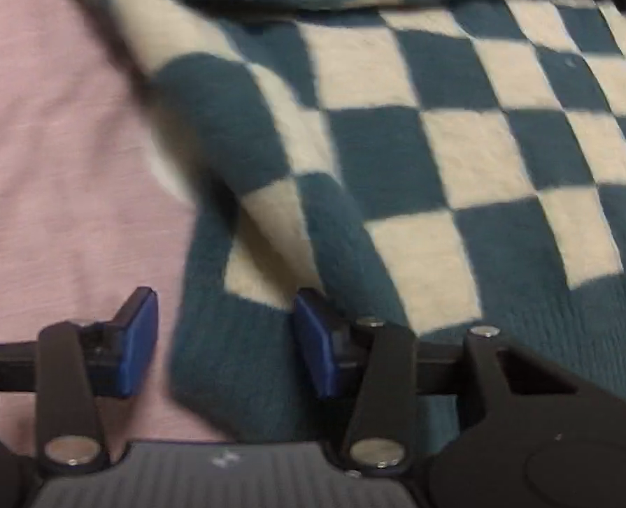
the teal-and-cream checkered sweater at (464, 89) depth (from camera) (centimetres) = 25
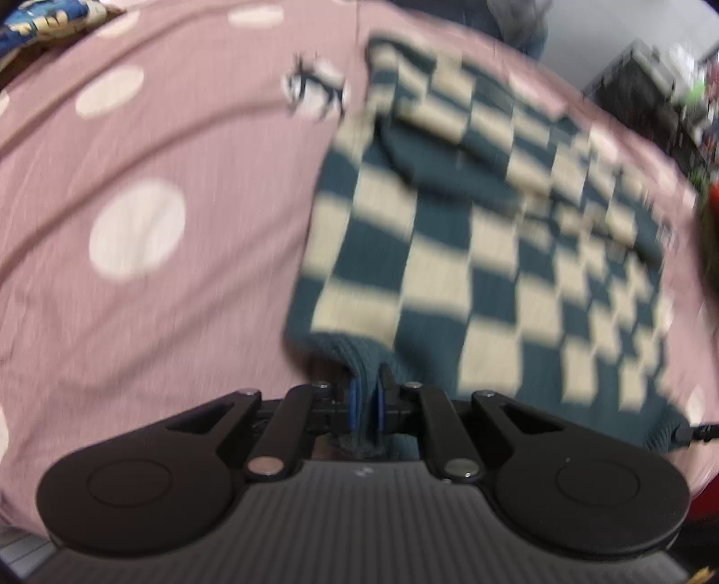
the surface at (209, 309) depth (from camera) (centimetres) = 18
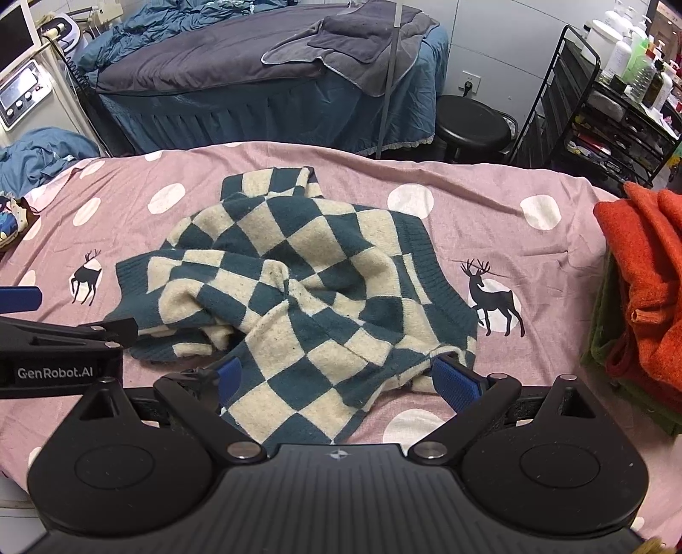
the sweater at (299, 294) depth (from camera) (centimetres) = 37
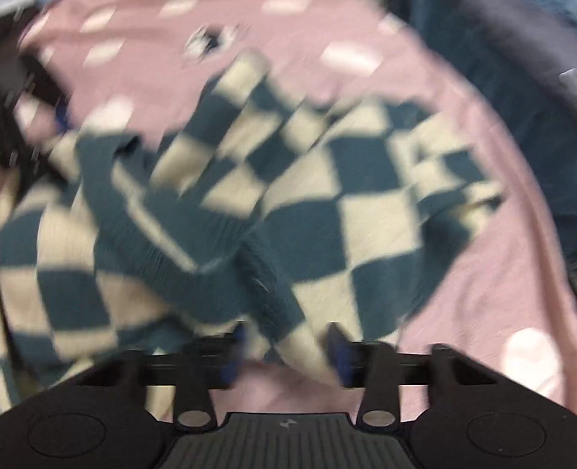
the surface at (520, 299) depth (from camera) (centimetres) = 29
